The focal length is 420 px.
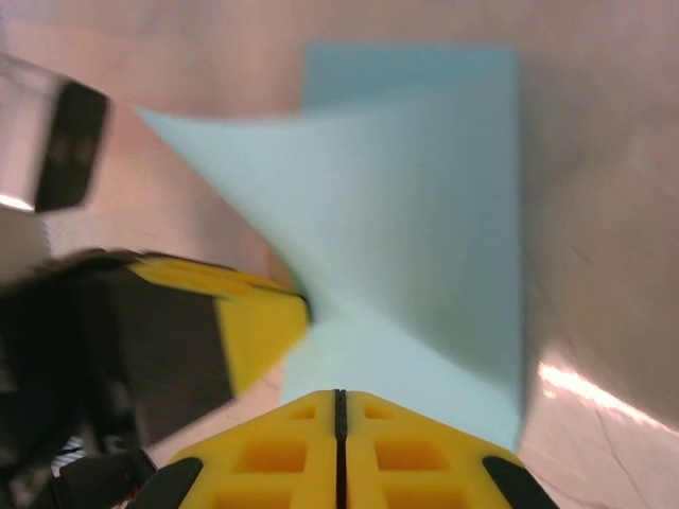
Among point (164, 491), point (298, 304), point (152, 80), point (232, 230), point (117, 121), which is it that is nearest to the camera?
point (164, 491)

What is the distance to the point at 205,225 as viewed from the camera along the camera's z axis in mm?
217

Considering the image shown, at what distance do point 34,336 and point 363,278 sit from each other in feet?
0.32

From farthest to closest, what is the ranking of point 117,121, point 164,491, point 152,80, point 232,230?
point 117,121 > point 152,80 > point 232,230 > point 164,491

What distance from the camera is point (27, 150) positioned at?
117mm

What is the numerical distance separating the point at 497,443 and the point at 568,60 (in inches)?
3.83

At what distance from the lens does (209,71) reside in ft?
0.60

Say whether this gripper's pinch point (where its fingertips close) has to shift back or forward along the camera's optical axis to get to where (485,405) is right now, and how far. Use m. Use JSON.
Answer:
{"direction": "forward", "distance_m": 0.023}

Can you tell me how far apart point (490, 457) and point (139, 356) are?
0.11m

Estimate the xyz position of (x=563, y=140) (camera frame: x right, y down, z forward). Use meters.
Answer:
(0.048, -0.024, 0.087)

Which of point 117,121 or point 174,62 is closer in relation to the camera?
point 174,62

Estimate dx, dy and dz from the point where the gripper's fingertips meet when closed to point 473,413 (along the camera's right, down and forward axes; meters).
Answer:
(0.039, 0.010, 0.026)

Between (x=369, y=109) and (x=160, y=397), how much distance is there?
0.11 metres

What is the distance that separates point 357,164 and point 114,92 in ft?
0.73

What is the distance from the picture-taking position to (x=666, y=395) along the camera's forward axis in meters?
0.08

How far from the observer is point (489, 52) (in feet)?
0.31

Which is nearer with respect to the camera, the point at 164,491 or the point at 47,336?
the point at 164,491

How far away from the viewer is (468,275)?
11.1cm

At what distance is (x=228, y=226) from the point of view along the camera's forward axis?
19.9 cm

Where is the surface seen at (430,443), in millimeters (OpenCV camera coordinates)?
(16, 31, 68)

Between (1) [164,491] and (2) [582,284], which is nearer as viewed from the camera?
(1) [164,491]

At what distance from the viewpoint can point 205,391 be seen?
0.452ft

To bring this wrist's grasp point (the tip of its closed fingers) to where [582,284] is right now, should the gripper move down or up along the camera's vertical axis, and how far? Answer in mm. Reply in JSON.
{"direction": "up", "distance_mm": 29}

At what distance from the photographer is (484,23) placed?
0.09 metres

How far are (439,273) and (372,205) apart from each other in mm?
30

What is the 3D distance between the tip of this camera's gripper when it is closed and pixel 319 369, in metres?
0.08

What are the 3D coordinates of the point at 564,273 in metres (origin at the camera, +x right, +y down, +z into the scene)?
(0.052, 0.004, 0.093)
